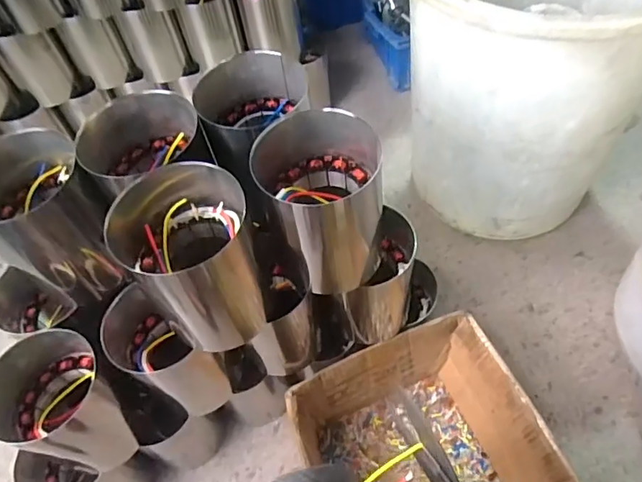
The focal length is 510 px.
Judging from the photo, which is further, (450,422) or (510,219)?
(510,219)

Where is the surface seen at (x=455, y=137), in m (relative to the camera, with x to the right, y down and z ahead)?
(0.206, -0.159, 0.773)

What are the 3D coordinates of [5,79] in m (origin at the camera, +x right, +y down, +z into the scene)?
(-0.627, -0.321, 1.026)

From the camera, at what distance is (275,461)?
776 millimetres

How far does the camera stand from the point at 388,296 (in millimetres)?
650

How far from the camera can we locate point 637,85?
0.683m

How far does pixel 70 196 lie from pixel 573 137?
0.654m

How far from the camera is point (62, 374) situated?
62.3cm

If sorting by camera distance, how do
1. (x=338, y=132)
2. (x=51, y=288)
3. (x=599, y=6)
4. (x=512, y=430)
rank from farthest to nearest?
(x=599, y=6), (x=512, y=430), (x=51, y=288), (x=338, y=132)

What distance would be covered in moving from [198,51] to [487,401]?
840 mm

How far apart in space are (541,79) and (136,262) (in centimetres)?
50.2

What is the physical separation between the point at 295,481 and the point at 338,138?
0.326 meters

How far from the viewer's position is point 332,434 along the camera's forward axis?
76.5 centimetres

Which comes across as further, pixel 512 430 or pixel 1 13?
pixel 1 13

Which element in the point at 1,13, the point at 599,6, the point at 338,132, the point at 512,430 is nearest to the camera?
the point at 338,132

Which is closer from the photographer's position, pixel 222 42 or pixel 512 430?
pixel 512 430

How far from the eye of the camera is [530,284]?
0.900 m

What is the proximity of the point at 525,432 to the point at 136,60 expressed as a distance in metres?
0.981

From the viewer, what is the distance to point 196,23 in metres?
0.994

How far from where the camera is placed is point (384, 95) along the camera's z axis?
47.91 inches

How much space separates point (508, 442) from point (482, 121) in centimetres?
44.3

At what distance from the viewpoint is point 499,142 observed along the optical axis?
72.7cm

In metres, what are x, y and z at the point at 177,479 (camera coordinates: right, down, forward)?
(-0.215, 0.357, 0.766)
